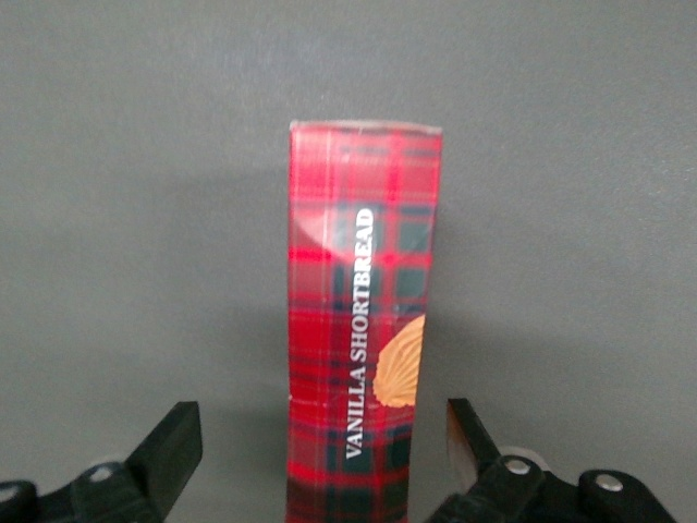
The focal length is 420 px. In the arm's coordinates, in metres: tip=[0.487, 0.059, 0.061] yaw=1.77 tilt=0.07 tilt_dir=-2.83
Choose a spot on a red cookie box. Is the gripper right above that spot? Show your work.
Red cookie box: pixel (359, 349)
Where the gripper would land: (320, 402)
Error right in the image ≈ 0.015 m
Error up in the image ≈ 0.033 m
Image right, in the arm's axes = (cos(yaw), sin(yaw)) = (cos(1.77), sin(1.77)) = (-0.198, 0.980)
Image up, in the arm's axes = (-sin(yaw), cos(yaw)) = (-0.980, -0.198)
Move = error right × image right + error up × image up = 0.015 × (-0.198, 0.980) + 0.033 × (-0.980, -0.198) = (-0.035, 0.008) m
Target = tip + move = (0.487, 0.059) + (-0.035, 0.008) = (0.452, 0.067) m
Distance to move = √((-0.035)² + 0.008²) = 0.036 m
Lined up (within 0.02 m)? 0.036 ≥ 0.02, so no
